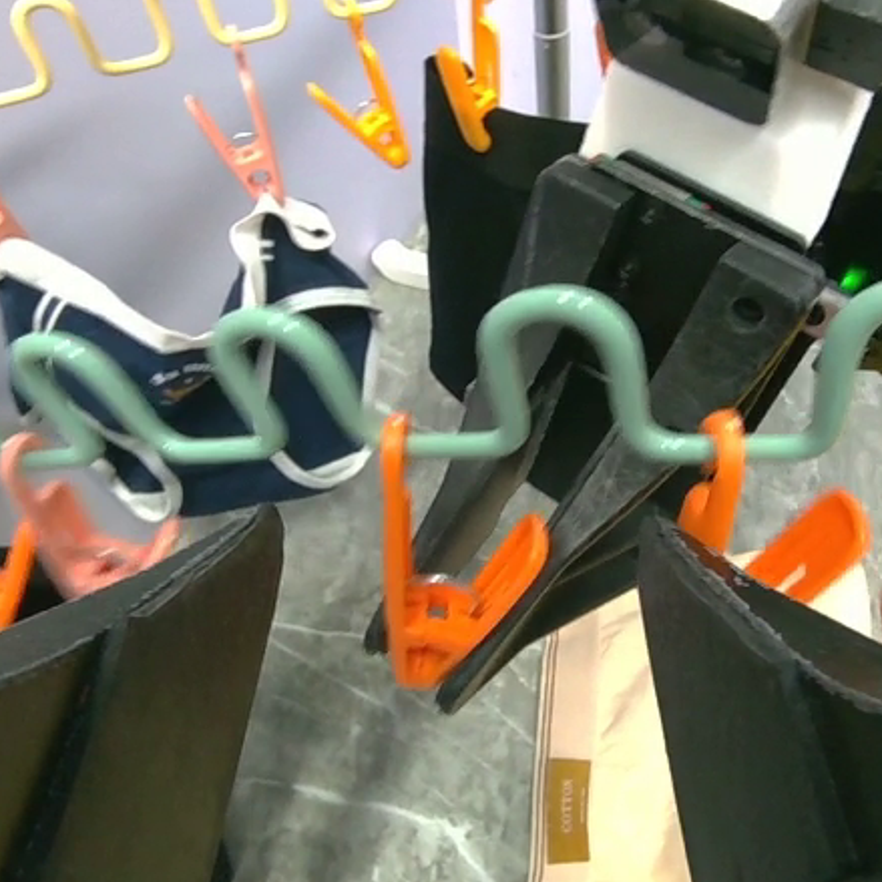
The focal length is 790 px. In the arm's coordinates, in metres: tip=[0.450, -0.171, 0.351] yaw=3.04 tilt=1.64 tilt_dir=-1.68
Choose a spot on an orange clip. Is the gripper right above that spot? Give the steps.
Orange clip: pixel (441, 615)
Where the gripper would land: (475, 621)
Offset right in the picture ≈ -0.008 m
Offset up in the picture ≈ 0.001 m
Picture right, in the arm's axes = (cos(yaw), sin(yaw)) = (cos(3.04), sin(3.04)) = (-0.995, 0.101)
Picture up, in the arm's axes = (-sin(yaw), cos(yaw)) = (-0.101, -0.995)
Move = offset right × picture right + offset up × picture up = -0.008 × (-0.995, 0.101) + 0.001 × (-0.101, -0.995) = (0.008, -0.002) m
Target = tip + move = (0.450, -0.171) + (0.008, -0.002) = (0.458, -0.173) m
Distance to move = √(0.008² + (-0.002)²) = 0.008 m
Lined up (within 0.02 m)? 0.008 < 0.02, so yes
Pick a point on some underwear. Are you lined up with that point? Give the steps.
Underwear: pixel (280, 244)
Where the gripper would land: (475, 621)
Offset right in the picture ≈ -0.100 m
Offset up in the picture ≈ 0.225 m
Picture right, in the arm's axes = (cos(yaw), sin(yaw)) = (cos(3.04), sin(3.04)) = (-0.995, 0.101)
Picture up, in the arm's axes = (-sin(yaw), cos(yaw)) = (-0.101, -0.995)
Move = offset right × picture right + offset up × picture up = -0.100 × (-0.995, 0.101) + 0.225 × (-0.101, -0.995) = (0.077, -0.234) m
Target = tip + move = (0.450, -0.171) + (0.077, -0.234) = (0.527, -0.405) m
Distance to move = √(0.077² + (-0.234)²) = 0.246 m
Lined up (within 0.02 m)? 0.246 ≥ 0.02, so no
